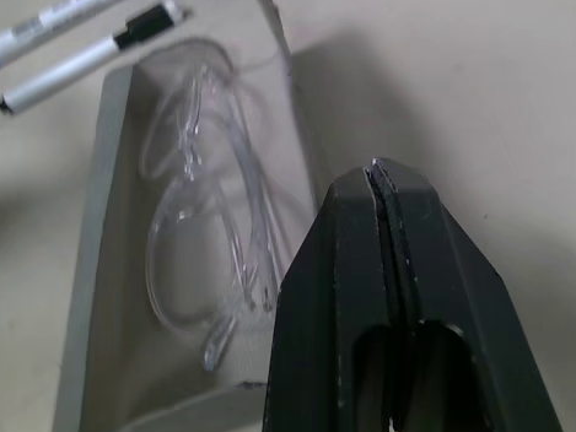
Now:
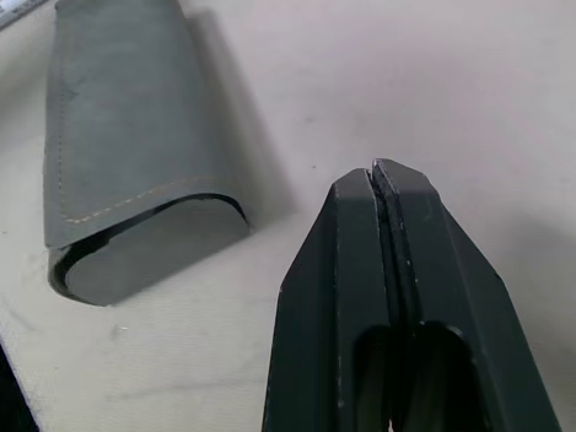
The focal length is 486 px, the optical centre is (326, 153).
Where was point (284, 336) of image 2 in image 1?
on the gripper
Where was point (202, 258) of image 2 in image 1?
[240, 430]
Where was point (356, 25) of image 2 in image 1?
[449, 116]
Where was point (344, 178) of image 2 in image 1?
on the gripper
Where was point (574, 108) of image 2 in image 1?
out of view
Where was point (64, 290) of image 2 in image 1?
out of view
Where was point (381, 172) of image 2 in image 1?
on the gripper
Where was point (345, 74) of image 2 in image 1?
hidden
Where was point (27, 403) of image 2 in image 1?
out of view
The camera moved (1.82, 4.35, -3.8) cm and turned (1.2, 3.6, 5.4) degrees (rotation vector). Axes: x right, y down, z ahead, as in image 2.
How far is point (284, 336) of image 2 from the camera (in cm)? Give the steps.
Match in image 1: it moves with the camera, so can't triangulate
Depth by eye ≈ 6.0 cm
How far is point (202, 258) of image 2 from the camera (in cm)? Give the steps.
Match in image 1: (240, 430)
Lens distortion: small
Without the rotation = (240, 430) rotated by (-1.2, -3.6, -5.4) degrees = (235, 455)
Shift in y = 455 - 258 = 197 px
Pixels from centre = 455 - 153 = 302 px
Depth = (focal length × move down - pixels from centre × move ahead) / shift = (486 × 4.35 - 302 × (-3.8)) / 197 = (2114.1 - (-1147.6)) / 197 = 3261.7 / 197 = 16.6 cm
